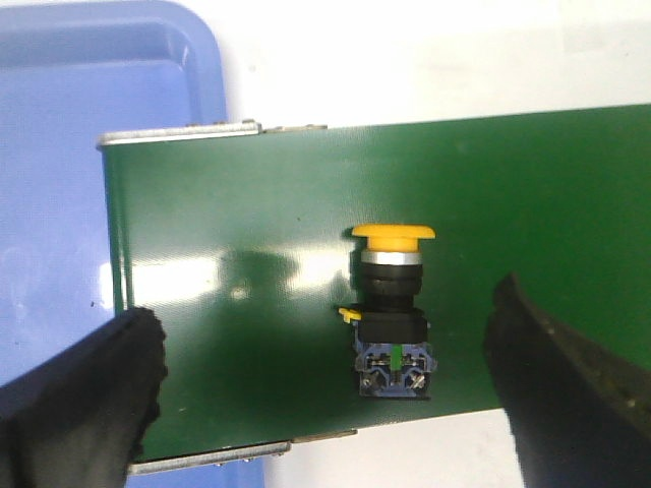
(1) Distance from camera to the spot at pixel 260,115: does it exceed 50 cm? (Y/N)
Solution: N
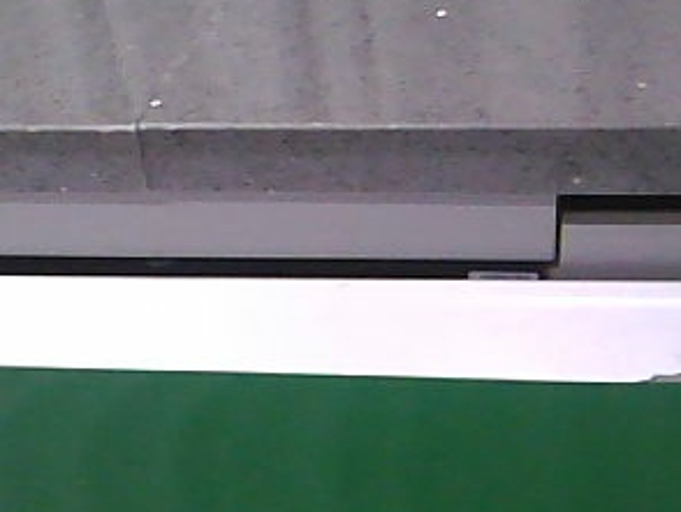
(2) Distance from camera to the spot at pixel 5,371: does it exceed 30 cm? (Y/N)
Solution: Y
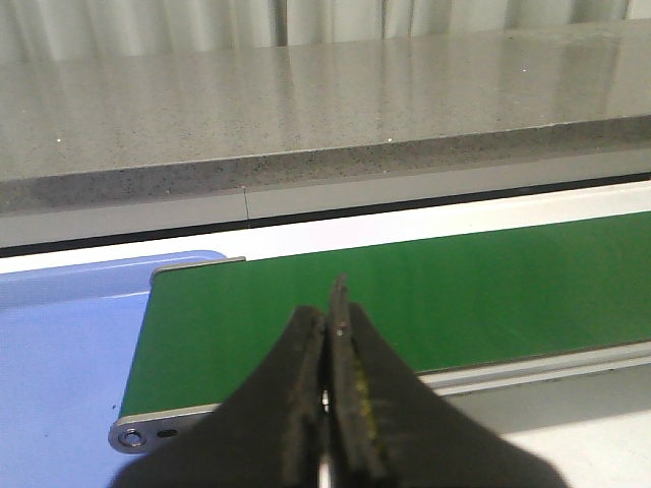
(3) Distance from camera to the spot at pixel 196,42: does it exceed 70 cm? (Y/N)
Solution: Y
